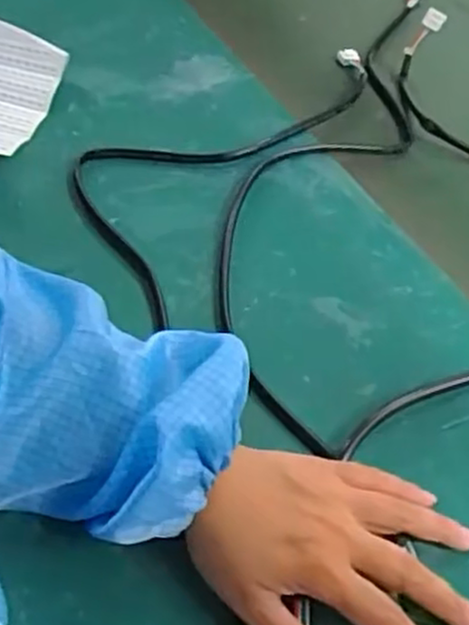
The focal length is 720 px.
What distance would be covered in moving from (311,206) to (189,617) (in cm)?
28.6

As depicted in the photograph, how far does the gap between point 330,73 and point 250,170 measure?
181 mm

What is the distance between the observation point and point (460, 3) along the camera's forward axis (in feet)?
2.58

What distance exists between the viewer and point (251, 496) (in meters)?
0.36

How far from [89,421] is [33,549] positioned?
0.255 feet

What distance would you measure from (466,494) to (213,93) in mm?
355

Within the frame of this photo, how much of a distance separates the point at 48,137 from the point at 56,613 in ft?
1.13

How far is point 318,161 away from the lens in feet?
1.80

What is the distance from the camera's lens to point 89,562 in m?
0.38

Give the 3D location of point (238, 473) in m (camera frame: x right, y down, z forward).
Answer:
(0.002, 0.078, 0.364)

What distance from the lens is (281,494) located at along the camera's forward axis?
1.191 ft

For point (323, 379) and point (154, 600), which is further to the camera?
point (323, 379)

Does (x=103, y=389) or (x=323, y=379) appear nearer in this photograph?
(x=103, y=389)

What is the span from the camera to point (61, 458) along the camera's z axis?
35.7 cm

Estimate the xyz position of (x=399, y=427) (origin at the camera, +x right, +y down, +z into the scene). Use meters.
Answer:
(0.095, 0.066, 0.434)

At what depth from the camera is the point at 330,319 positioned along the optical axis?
478 millimetres

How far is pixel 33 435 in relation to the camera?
0.35 meters

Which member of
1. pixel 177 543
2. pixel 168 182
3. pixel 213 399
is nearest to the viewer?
pixel 213 399

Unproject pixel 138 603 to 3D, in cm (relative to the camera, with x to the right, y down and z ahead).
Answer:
(-4.8, 14.3, 36.7)

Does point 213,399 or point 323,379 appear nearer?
point 213,399

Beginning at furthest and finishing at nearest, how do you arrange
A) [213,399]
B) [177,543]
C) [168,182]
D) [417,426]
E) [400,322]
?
[168,182] → [400,322] → [417,426] → [177,543] → [213,399]

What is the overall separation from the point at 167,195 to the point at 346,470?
23.8 cm

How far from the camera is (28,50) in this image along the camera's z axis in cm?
56.3
